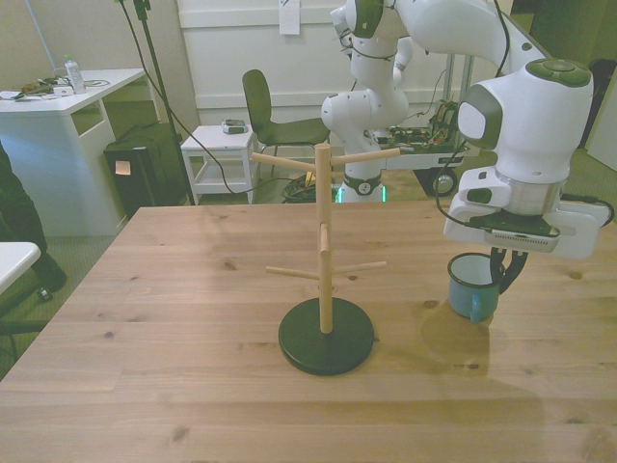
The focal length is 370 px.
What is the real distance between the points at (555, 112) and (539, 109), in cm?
1.7
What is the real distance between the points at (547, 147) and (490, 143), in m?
0.074
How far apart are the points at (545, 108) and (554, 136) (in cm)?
3.5
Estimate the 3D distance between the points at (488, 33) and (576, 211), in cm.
31.8
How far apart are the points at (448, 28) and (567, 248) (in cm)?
38.6
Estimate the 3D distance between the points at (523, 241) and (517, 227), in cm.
2.6
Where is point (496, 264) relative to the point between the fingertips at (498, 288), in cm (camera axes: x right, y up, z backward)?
-2.1, 4.3, 3.5
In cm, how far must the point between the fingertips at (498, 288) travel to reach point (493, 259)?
6.8
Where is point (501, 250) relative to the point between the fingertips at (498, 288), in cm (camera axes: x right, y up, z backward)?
-2.2, 6.6, 5.1
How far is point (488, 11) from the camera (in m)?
0.590
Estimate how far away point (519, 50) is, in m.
0.576
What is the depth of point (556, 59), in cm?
44.1
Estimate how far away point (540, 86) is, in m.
0.419
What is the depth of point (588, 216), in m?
0.486
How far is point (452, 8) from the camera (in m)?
0.589
